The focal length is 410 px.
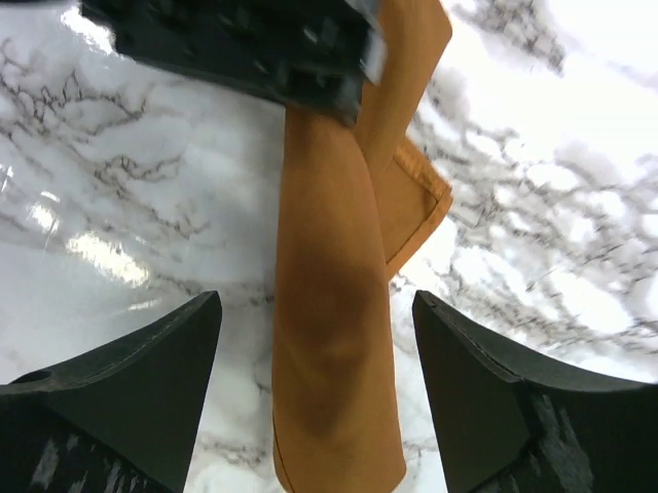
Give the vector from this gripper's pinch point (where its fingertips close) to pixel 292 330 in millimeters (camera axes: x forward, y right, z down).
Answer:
(19, -10, 14)

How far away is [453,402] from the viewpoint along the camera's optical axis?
0.10 meters

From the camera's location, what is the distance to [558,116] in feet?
0.73

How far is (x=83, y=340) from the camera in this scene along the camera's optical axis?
7.11 inches

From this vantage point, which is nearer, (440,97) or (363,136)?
(363,136)

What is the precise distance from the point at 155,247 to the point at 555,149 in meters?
0.22

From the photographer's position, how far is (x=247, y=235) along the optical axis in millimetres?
191

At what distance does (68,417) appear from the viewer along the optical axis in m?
0.07

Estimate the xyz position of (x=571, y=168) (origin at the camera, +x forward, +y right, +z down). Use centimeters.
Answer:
(22.9, 13.7, -4.6)

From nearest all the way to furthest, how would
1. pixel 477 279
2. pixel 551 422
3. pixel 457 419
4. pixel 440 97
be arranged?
pixel 551 422 → pixel 457 419 → pixel 440 97 → pixel 477 279

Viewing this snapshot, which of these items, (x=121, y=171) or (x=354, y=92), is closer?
(x=354, y=92)

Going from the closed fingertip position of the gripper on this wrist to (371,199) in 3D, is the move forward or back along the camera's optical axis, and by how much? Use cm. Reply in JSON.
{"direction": "forward", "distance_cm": 2.3}

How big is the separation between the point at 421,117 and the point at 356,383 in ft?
0.43

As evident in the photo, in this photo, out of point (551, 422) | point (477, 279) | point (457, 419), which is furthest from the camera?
point (477, 279)

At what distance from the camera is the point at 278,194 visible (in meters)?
0.19

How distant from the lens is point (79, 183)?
171 mm

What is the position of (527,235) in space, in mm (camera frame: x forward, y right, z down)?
(228, 112, -7)

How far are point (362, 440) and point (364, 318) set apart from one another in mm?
54

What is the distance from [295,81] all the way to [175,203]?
107 millimetres

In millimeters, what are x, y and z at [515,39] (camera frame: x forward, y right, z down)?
(209, 96, -110)

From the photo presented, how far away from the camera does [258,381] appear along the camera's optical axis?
20.3cm

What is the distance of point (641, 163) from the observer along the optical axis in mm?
240

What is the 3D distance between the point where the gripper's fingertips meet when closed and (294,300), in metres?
0.02

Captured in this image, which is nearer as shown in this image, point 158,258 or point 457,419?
point 457,419

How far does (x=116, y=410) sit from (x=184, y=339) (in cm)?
3.6

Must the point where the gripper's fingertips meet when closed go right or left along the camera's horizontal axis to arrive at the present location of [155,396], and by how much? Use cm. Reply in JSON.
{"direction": "left", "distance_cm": 3.6}

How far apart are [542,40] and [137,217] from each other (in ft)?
0.73
